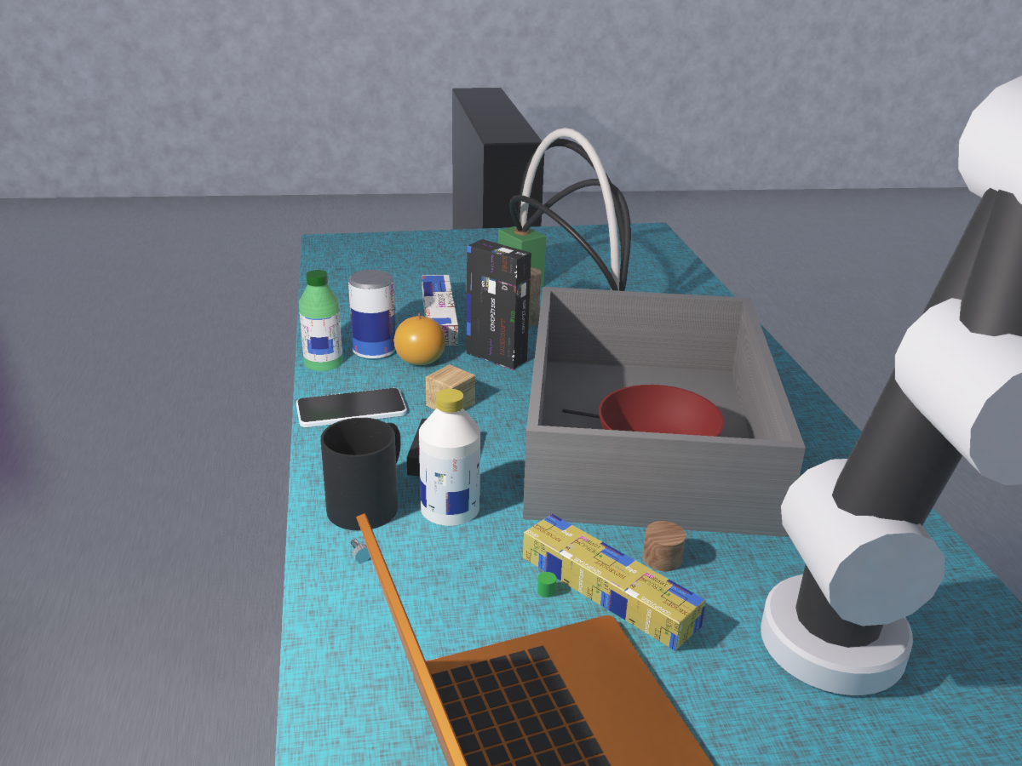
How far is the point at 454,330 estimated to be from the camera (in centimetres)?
145.9

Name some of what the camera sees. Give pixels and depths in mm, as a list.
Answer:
- box (440, 305): 1514 mm
- can (372, 314): 1383 mm

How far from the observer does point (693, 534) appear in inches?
42.30

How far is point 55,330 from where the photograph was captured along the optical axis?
3.156 m

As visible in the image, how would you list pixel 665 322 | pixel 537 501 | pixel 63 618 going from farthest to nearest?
pixel 63 618 > pixel 665 322 > pixel 537 501

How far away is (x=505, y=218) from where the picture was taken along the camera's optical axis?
232.4 cm

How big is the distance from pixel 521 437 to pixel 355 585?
13.51 inches

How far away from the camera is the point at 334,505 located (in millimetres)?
1056

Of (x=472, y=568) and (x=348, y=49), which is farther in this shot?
(x=348, y=49)

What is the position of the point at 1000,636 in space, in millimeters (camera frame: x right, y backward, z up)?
(487, -944, -252)

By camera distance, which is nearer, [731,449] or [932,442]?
[932,442]

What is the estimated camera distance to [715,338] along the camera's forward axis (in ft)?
4.552

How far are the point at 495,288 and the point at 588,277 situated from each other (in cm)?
40.1

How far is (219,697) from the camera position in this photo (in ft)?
5.934

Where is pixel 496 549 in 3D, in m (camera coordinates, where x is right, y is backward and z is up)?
(-0.015, -1.041, -0.183)

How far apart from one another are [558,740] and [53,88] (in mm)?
4201

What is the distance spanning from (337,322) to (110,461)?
141.0 cm

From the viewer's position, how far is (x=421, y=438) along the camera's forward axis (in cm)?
104.2
